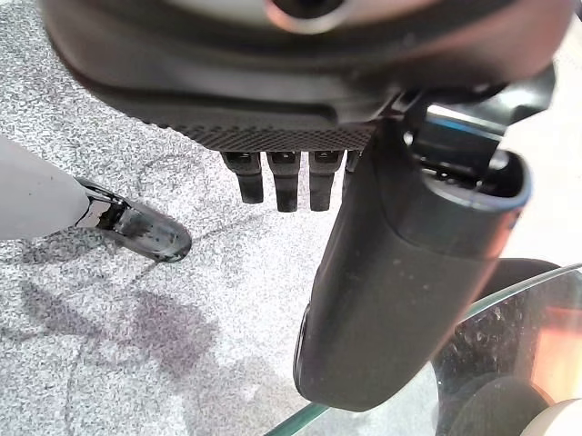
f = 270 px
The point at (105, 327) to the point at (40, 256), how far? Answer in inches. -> 5.1 in.
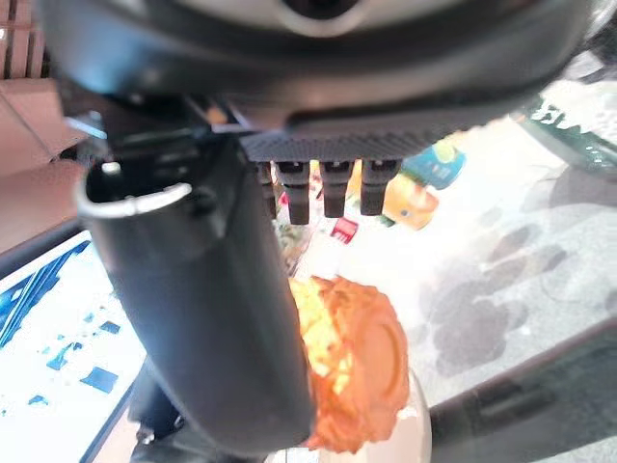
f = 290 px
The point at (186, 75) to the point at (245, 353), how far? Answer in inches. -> 2.0 in.
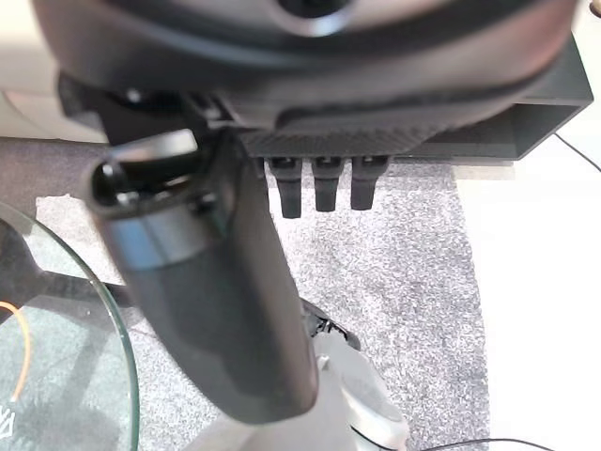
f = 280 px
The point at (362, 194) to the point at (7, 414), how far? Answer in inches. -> 13.0 in.
